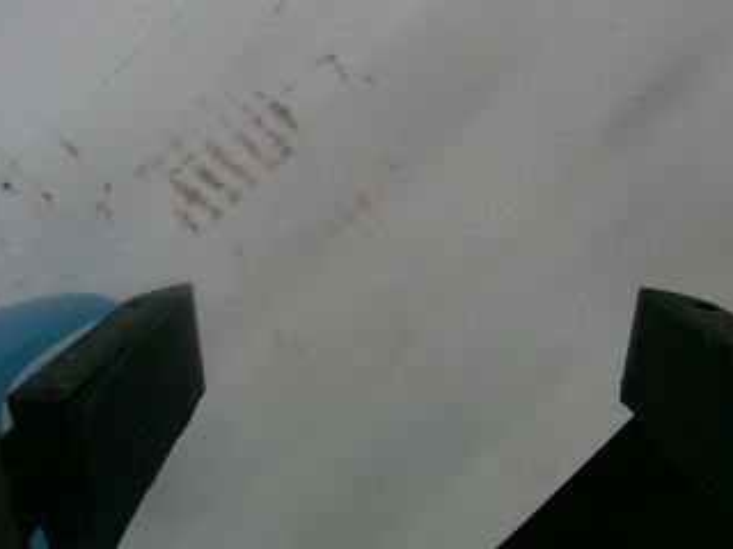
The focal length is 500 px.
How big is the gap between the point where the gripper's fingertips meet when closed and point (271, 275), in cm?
13.3

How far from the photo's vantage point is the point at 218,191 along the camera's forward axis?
0.229 metres

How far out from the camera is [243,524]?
0.243m

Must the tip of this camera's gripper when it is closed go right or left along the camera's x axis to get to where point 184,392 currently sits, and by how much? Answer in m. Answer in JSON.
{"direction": "left", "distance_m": 0.043}

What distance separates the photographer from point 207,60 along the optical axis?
22.4 centimetres

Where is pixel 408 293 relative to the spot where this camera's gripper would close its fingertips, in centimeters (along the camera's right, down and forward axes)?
(1.2, 0.2, 13.2)

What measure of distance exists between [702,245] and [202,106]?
0.870ft

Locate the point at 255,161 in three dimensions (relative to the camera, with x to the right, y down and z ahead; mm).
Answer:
(-52, -53, 230)

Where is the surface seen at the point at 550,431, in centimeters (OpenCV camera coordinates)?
(9.7, 8.3, 26.3)

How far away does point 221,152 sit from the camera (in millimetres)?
228

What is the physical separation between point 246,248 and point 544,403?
0.564 ft

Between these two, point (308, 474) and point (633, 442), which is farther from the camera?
point (633, 442)

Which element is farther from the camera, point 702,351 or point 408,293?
point 408,293

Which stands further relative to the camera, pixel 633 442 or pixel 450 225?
pixel 633 442

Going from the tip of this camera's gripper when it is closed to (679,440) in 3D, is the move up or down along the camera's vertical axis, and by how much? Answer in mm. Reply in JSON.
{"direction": "down", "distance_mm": 20}

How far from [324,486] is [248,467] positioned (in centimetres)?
3.9

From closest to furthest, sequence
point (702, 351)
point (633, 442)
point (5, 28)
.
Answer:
1. point (702, 351)
2. point (5, 28)
3. point (633, 442)

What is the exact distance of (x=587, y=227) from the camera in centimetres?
25.7

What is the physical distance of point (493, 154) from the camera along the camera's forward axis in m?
0.247

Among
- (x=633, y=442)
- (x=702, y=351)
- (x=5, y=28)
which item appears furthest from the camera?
(x=633, y=442)

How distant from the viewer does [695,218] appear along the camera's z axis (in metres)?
0.265

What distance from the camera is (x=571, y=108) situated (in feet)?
0.823

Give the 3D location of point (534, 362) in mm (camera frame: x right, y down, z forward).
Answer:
(87, 46, 259)

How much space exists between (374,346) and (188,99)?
0.473ft

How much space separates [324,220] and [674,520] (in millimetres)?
344

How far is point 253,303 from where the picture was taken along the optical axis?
0.235 metres

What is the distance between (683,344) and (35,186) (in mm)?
246
